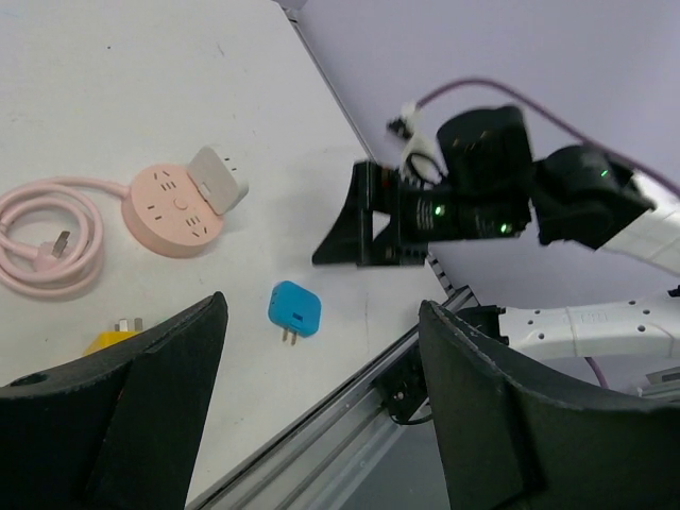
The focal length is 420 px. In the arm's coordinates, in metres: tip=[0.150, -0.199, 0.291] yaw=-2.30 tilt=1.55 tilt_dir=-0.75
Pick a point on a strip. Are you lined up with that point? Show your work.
Strip: at (170, 207)
Spot straight below the gripper: (89, 444)
Offset right in the picture ~ -0.009 m (as if seen from straight overhead; perspective puts the point's pixel right of the landing spot)
Offset up in the picture ~ 0.224 m
Picture right, in the arm's axes = (cos(yaw), sin(yaw)) = (cos(-2.30), sin(-2.30)) = (-0.666, -0.746)
Picture up, in the arm's axes = (-sin(yaw), cos(yaw)) = (0.746, -0.666)
Move = offset right * picture right + offset up * picture up = -0.009 * (-0.666, -0.746) + 0.224 * (0.746, -0.666) = (0.173, -0.142) m
Goal = tip + move = (0.150, -0.199) + (0.173, -0.142) = (0.323, -0.341) m
Distance to move = sqrt(0.173**2 + (-0.142)**2) = 0.224 m
Lined up (within 0.02 m)? 0.224 >= 0.02, so no
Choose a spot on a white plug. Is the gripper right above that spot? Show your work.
White plug: at (218, 179)
Spot straight below the gripper: (89, 444)
Offset right in the picture ~ 0.019 m
Offset up in the picture ~ 0.255 m
Picture right, in the arm's axes = (cos(yaw), sin(yaw)) = (cos(-2.30), sin(-2.30)) = (-0.666, -0.746)
Picture up, in the arm's axes = (-sin(yaw), cos(yaw)) = (0.746, -0.666)
Move = offset right * picture right + offset up * picture up = 0.019 * (-0.666, -0.746) + 0.255 * (0.746, -0.666) = (0.178, -0.184) m
Goal = tip + move = (0.150, -0.199) + (0.178, -0.184) = (0.328, -0.383) m
Distance to move = sqrt(0.178**2 + (-0.184)**2) = 0.256 m
Lined up (within 0.02 m)? 0.256 >= 0.02, so no
